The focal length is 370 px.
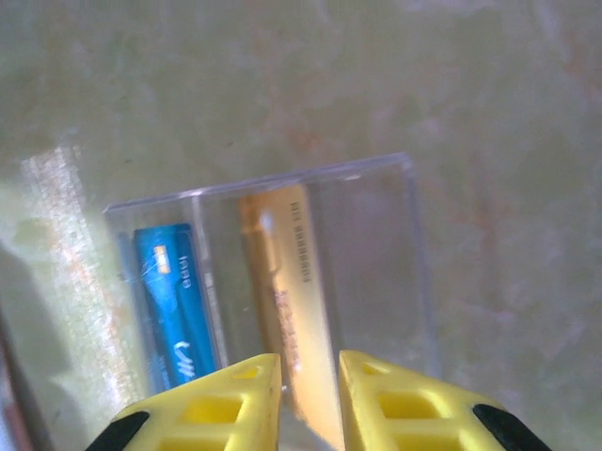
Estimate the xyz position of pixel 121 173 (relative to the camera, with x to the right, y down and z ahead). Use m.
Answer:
(-0.084, -0.024, 0.168)

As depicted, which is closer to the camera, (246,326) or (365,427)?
(365,427)

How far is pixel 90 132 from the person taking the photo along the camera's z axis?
0.547 feet

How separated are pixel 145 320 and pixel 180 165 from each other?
0.08 m

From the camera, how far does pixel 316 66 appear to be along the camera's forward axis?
0.17m

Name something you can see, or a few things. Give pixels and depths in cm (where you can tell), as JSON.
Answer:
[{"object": "yellow card", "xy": [286, 282]}, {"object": "blue card", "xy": [174, 302], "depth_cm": 13.8}]

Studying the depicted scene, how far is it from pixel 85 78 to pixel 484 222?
7.71 inches

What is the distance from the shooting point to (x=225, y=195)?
16.9 cm

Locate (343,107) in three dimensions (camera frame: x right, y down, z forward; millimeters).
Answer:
(18, -54, 166)

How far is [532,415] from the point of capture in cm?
17.9

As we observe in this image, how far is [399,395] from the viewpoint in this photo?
0.07 m

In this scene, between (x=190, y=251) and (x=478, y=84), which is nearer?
(x=190, y=251)

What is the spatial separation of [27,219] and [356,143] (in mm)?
157

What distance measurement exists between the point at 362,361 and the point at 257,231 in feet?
0.29

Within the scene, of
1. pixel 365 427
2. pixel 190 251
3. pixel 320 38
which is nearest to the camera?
pixel 365 427

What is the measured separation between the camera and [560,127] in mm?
168

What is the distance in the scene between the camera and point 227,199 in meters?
0.17

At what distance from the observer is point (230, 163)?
16.8cm
